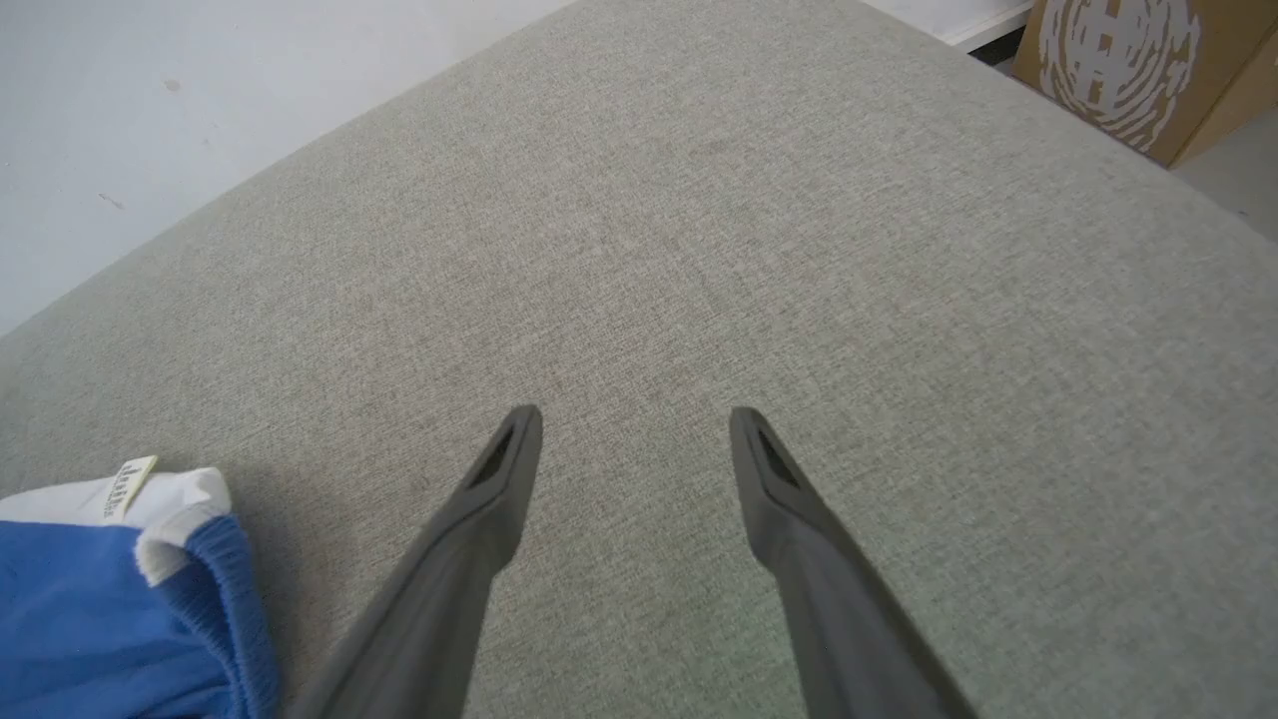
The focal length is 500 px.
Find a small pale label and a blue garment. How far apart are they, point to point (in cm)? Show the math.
Small pale label: at (131, 475), depth ≈ 18.3 cm
Blue garment: at (135, 640), depth ≈ 14.7 cm
Difference across the image ≈ 5.8 cm
Depth difference = 18.3 − 14.7 = 3.6 cm
Total distance = √(difference across the image² + depth difference²) = √(5.8² + 3.6²) = 6.8 cm
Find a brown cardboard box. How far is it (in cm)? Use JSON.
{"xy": [1155, 66], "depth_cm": 49.8}
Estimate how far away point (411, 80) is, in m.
0.443
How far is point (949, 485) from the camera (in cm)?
13.1
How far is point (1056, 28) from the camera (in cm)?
58.3
